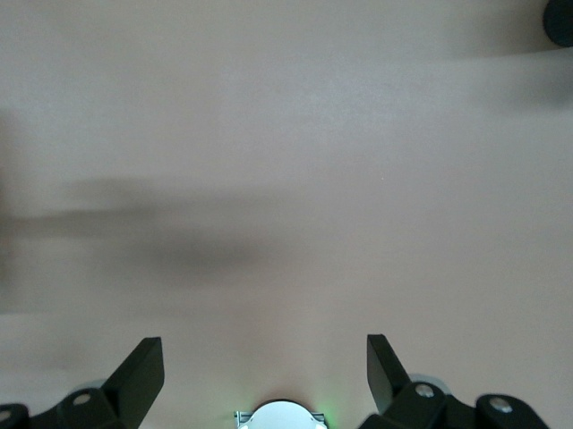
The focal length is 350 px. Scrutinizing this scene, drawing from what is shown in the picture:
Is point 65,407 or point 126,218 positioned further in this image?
point 126,218

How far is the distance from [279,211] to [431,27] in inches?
15.63

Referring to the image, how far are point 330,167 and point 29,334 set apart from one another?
2.256 ft

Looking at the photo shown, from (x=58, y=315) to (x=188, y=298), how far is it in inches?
10.50

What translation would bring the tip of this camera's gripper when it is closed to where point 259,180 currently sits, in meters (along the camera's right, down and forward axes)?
(-0.042, -0.124, 0.456)

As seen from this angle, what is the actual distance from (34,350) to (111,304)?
0.202 meters

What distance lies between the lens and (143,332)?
69.0 cm

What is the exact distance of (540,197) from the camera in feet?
2.037

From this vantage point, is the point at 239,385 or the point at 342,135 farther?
the point at 239,385

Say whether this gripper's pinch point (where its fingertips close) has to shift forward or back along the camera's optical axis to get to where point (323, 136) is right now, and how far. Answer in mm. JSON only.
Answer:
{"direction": "forward", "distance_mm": 438}

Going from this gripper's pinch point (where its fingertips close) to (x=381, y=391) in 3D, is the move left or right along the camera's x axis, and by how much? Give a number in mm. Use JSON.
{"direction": "right", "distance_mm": 46}

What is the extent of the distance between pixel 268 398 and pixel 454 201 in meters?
0.542

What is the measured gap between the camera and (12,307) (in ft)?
2.235

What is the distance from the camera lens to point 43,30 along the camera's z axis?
1.864 ft

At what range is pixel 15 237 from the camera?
2.125ft

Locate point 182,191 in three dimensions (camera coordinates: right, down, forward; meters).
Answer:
(-0.193, -0.044, 0.626)

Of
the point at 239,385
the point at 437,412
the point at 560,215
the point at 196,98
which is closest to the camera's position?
the point at 437,412

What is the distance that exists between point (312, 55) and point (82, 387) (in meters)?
0.800

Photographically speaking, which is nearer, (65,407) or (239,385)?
(65,407)

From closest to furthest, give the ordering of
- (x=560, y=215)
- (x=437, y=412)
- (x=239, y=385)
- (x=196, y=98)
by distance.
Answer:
(x=437, y=412) → (x=196, y=98) → (x=560, y=215) → (x=239, y=385)

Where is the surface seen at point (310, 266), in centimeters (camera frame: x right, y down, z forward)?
(4.0, 9.6, 65.5)

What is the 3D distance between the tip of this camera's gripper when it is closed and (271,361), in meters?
0.588

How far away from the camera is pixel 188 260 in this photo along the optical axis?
0.655 meters

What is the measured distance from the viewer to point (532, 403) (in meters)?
0.717

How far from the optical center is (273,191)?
624 mm

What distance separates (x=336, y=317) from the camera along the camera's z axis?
2.226 feet

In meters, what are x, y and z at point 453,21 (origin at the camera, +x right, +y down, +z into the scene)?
(0.268, -0.318, 0.559)
